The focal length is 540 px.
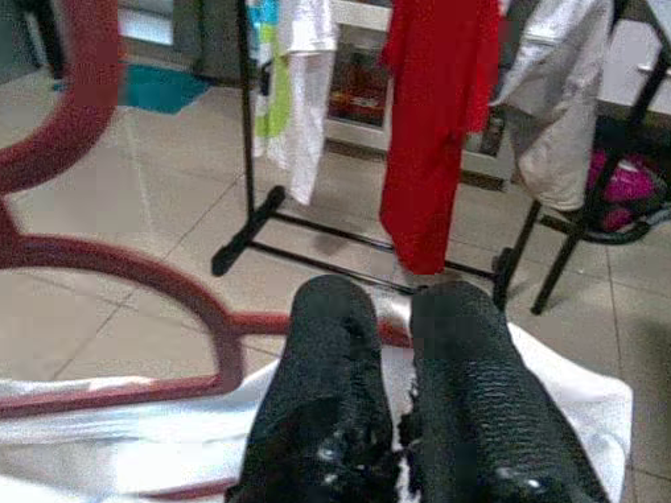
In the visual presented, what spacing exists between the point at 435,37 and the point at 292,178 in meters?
0.393

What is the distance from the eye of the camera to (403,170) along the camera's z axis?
1067 mm

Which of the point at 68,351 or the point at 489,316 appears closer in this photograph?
the point at 489,316

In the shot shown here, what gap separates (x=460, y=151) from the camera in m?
0.953

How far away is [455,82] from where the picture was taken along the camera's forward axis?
0.851 metres

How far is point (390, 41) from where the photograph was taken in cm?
108.1

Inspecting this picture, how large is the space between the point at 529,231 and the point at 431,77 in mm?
398

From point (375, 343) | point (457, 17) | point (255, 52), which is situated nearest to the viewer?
point (375, 343)

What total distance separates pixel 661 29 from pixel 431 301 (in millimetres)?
831

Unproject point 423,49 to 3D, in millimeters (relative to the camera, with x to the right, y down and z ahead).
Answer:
(158, -362, 940)

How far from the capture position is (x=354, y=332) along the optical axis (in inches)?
3.07

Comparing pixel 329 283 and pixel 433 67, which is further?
pixel 433 67

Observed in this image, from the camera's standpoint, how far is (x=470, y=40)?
81.1cm

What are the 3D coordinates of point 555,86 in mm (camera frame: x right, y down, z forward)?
(363, -273, 860)

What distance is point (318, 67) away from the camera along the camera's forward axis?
942 mm

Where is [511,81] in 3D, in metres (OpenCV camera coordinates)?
(0.281, -0.271, 0.831)

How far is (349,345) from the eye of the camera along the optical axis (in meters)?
0.074

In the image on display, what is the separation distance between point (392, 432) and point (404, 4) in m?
1.084

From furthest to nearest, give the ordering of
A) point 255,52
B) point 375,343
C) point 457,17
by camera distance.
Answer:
point 255,52, point 457,17, point 375,343

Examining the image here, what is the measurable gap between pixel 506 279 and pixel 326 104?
56.0 cm

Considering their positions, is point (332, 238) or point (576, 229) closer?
point (576, 229)

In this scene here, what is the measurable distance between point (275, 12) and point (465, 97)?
0.472 metres

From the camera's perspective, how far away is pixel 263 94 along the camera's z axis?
3.889ft
